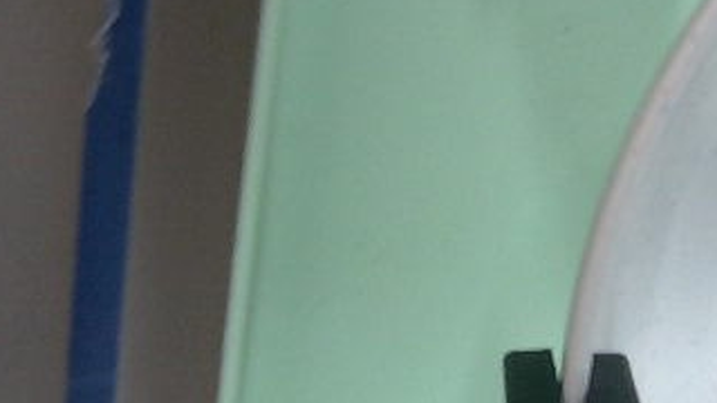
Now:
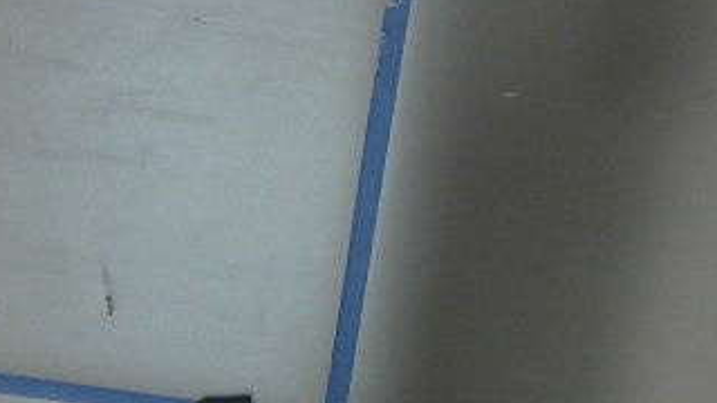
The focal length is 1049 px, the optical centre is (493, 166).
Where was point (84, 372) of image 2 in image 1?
out of view
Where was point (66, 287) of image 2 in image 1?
out of view
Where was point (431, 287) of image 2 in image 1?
out of view
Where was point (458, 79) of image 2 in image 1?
out of view
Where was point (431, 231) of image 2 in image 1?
out of view
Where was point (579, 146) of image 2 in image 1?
out of view
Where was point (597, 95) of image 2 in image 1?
out of view
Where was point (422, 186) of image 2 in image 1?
out of view
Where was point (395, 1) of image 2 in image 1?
out of view
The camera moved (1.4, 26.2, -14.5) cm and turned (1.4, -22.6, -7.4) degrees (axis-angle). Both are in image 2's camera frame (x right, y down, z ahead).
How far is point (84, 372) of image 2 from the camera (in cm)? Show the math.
Same point in image 1: out of view, so can't triangulate
Estimated depth ~ 45.3 cm
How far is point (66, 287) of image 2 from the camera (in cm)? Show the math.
Same point in image 1: out of view, so can't triangulate
Estimated depth ~ 44.2 cm
